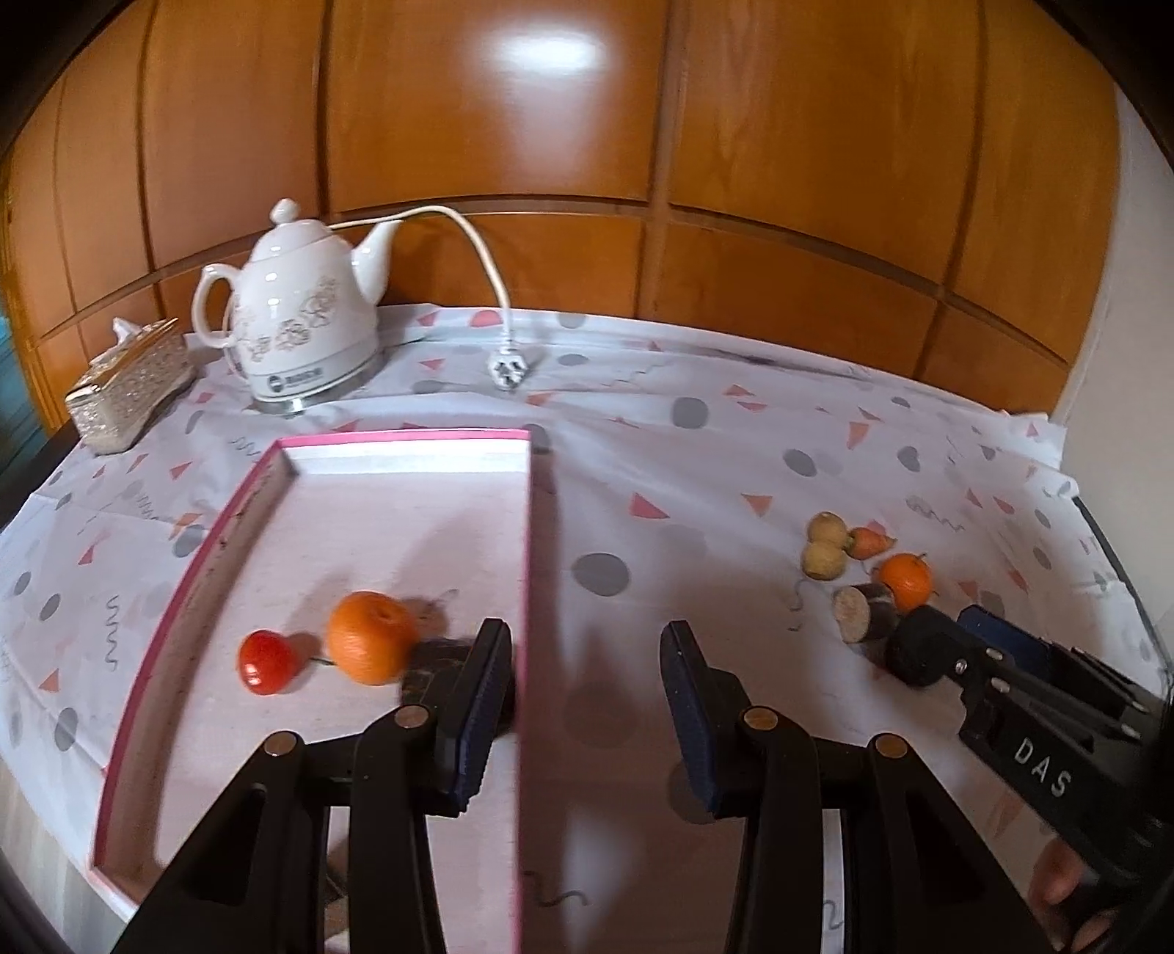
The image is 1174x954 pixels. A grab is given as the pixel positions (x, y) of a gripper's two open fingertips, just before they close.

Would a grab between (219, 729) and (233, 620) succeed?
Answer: No

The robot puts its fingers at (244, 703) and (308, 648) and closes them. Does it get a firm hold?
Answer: Yes

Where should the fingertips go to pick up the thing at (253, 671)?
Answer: [[266, 729], [279, 616]]

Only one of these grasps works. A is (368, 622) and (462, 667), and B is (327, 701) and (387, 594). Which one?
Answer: B

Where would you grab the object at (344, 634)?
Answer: [[354, 716], [437, 615]]

